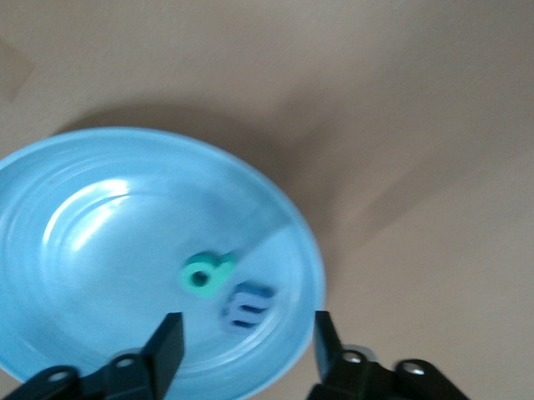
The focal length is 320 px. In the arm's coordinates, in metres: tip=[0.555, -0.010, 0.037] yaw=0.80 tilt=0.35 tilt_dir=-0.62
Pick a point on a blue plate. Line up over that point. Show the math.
Blue plate: at (125, 221)
Going straight down, the gripper lands at: (249, 280)
Gap right in the image ~ -0.066 m
Gap up in the image ~ 0.043 m
Image right, in the arm's axes = (cos(yaw), sin(yaw)) = (cos(0.80), sin(0.80)) = (0.697, 0.717)
Image up, in the arm's axes = (-sin(yaw), cos(yaw)) = (-0.717, 0.697)
Move = gap right * image right + gap up * image up = -0.066 * (0.697, 0.717) + 0.043 * (-0.717, 0.697) = (-0.077, -0.017) m
Goal = tip + move = (0.555, -0.010) + (-0.077, -0.017) = (0.478, -0.027) m
Length of the move = sqrt((-0.077)**2 + (-0.017)**2) = 0.079 m
Lined up already (within 0.02 m)? 0.079 >= 0.02, so no
